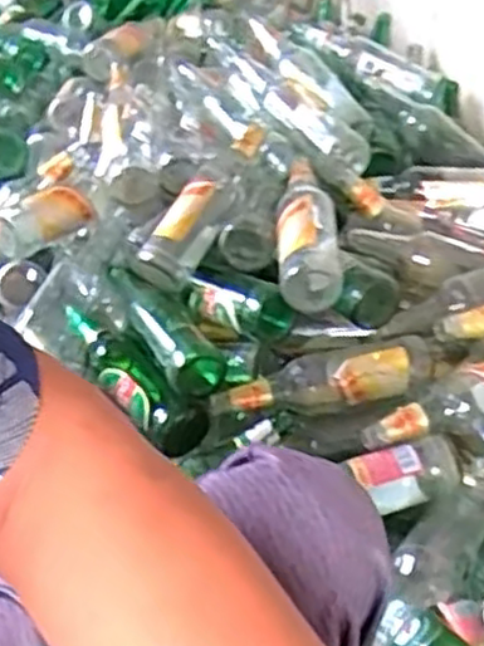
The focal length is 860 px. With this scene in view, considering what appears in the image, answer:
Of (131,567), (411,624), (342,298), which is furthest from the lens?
(342,298)

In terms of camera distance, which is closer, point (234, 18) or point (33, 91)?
point (33, 91)

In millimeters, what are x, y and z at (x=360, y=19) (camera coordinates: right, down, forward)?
(229, -589, 1766)

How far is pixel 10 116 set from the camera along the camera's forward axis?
144.2 cm

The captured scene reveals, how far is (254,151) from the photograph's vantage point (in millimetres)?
1084

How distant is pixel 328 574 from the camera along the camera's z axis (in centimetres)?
39.3

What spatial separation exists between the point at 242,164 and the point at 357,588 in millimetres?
765

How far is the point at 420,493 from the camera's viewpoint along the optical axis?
936 mm

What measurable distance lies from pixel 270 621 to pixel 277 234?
71.5 centimetres

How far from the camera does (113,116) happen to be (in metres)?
1.221

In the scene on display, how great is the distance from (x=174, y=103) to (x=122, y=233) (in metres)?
0.200

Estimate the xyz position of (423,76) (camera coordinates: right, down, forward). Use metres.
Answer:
(0.275, -0.373, 1.373)

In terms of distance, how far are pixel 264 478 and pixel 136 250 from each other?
667 mm

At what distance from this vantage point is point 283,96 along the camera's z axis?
1161 mm

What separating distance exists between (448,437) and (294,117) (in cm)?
47.3

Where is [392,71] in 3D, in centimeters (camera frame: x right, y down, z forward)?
(22.7, -37.8, 136.1)

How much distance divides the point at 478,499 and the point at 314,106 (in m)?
0.542

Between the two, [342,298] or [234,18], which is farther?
[234,18]

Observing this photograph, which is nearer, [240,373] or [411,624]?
[411,624]

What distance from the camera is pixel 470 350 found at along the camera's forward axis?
3.542 feet

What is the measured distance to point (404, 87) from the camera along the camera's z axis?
1367 mm

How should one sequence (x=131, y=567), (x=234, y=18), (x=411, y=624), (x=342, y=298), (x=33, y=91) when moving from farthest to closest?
(x=234, y=18)
(x=33, y=91)
(x=342, y=298)
(x=411, y=624)
(x=131, y=567)

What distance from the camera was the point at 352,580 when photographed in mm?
405
